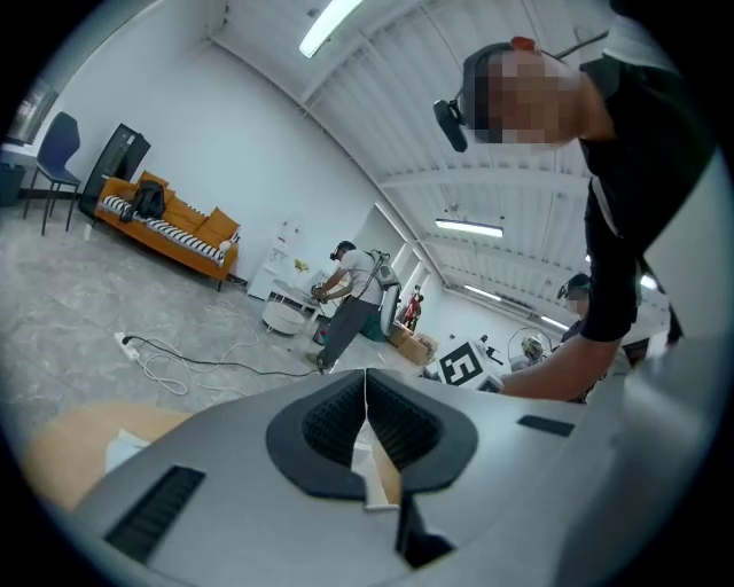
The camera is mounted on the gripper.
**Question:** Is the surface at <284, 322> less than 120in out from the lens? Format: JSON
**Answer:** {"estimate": true}

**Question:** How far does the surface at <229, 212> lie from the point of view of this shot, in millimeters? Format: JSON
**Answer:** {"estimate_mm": 1861}

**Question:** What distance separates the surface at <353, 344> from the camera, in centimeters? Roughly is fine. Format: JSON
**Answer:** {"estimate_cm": 280}

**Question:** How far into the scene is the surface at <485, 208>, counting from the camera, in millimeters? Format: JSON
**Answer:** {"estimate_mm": 2281}

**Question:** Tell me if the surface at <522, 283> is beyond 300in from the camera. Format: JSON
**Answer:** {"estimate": false}

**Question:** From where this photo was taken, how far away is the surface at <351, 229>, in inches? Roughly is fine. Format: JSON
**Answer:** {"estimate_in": 125}

